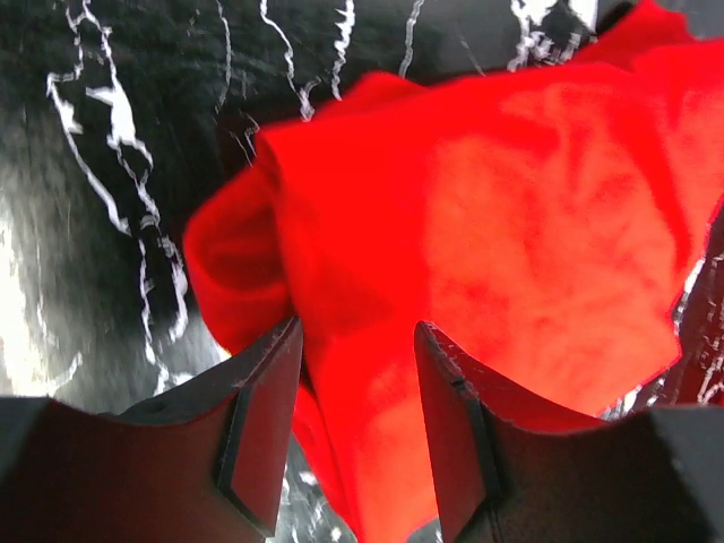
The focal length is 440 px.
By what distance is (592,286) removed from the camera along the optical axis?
212 mm

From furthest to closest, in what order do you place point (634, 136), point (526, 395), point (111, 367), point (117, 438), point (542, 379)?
point (542, 379) → point (634, 136) → point (111, 367) → point (526, 395) → point (117, 438)

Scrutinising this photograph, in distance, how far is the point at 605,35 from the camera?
203mm

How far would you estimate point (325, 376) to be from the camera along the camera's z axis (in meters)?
0.154

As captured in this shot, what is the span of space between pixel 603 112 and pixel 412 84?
0.273 ft

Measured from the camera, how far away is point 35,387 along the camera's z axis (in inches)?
5.34

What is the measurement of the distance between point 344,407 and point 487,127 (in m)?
0.111

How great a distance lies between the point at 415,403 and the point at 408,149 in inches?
3.74

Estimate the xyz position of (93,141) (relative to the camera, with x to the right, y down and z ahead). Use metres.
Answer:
(-0.076, -0.037, 0.122)

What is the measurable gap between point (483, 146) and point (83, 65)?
0.123m

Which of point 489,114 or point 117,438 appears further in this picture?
point 489,114

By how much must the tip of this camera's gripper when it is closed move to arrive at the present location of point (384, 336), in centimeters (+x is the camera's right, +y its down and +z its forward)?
(0.9, 0.2, 0.7)

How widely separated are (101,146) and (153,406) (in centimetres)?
8.6

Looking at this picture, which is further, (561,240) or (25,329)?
(561,240)

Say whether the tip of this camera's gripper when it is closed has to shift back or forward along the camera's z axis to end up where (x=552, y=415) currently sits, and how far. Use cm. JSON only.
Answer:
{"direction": "back", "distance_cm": 7.6}

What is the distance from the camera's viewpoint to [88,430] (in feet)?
0.134

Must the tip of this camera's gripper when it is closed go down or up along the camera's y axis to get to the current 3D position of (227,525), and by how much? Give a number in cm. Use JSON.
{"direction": "down", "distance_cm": 2.4}

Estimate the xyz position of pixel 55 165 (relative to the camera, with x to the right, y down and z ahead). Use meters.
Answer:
(-0.085, -0.030, 0.120)

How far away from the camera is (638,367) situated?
0.259 meters

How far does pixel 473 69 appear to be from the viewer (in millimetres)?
176

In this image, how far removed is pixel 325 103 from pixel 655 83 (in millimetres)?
144

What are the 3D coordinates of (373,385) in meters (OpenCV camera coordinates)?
(0.004, 0.040, 0.160)

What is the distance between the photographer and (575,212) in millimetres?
188

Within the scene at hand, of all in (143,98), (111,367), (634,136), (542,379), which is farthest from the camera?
(542,379)

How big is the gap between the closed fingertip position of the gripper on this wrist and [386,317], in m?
0.012

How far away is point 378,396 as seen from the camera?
16.2 cm
